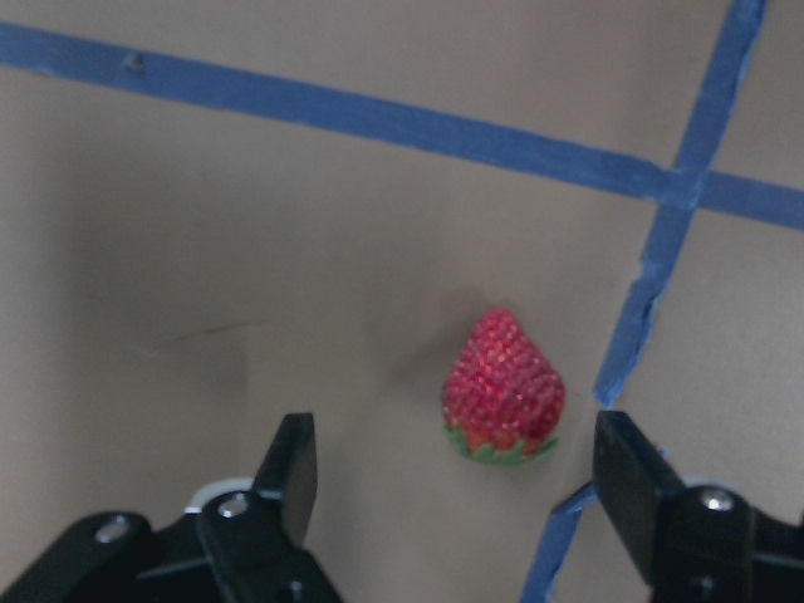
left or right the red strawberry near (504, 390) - Right.
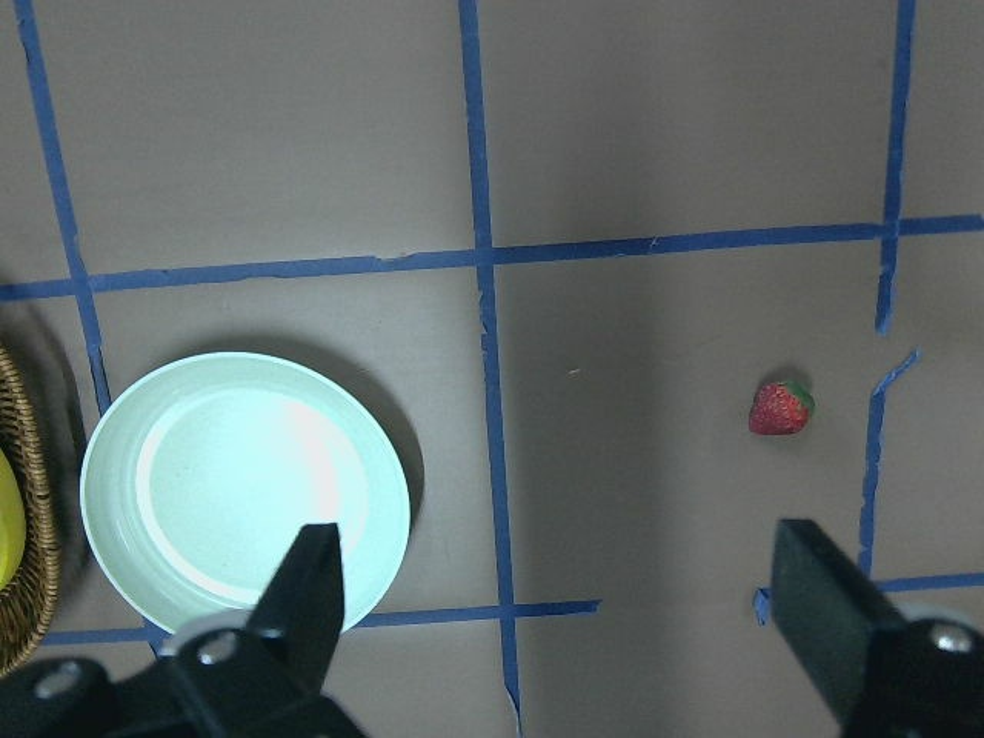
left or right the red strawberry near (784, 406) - Right.
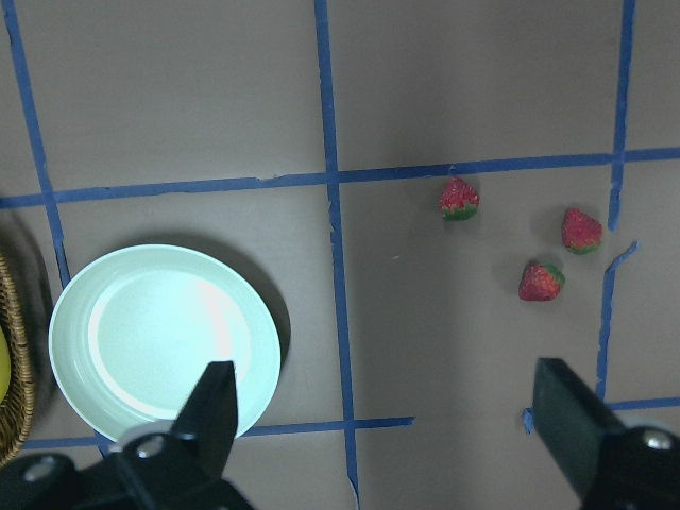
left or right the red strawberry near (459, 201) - Right.
